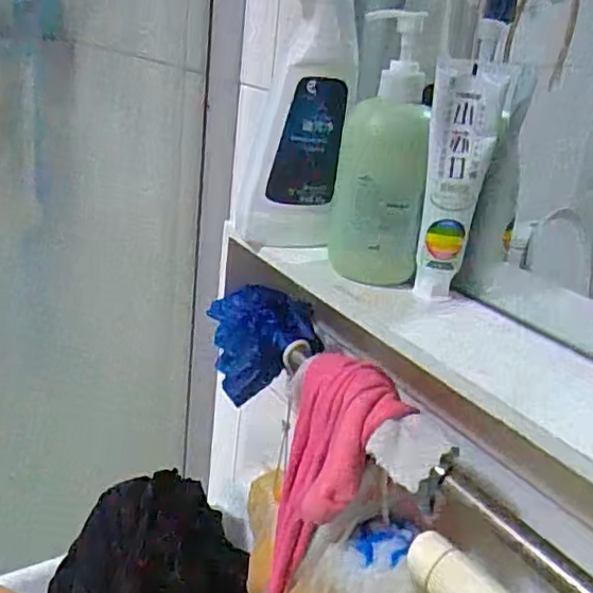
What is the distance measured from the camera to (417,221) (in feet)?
1.505

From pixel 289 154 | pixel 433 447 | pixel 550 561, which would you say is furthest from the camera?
pixel 289 154

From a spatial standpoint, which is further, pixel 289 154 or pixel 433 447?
pixel 289 154

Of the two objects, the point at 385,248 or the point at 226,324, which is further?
the point at 226,324

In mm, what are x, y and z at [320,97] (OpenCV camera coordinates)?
(19, -157, 506)

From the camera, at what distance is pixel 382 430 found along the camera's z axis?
1.461 ft

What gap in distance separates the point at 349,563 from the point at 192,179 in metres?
0.535

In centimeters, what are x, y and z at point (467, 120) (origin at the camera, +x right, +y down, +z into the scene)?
(11.6, -12.0, 44.3)

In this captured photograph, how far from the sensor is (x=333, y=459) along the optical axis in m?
0.457

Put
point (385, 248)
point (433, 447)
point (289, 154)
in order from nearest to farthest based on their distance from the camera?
point (433, 447) < point (385, 248) < point (289, 154)

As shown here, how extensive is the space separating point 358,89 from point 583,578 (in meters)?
0.349

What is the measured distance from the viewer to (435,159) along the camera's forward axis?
1.478 ft

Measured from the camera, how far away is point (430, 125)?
17.73 inches

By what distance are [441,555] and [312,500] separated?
0.433 feet

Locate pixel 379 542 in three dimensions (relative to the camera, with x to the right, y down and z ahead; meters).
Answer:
(0.058, 0.174, 0.477)

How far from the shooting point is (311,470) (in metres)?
0.469

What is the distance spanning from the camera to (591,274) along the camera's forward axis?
0.514 m

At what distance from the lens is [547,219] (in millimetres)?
505

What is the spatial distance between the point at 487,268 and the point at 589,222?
0.083m

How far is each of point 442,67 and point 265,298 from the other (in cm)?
25.6

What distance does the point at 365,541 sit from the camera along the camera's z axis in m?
0.482

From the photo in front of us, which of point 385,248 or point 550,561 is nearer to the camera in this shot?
point 550,561

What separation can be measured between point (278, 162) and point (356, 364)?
17.4 cm
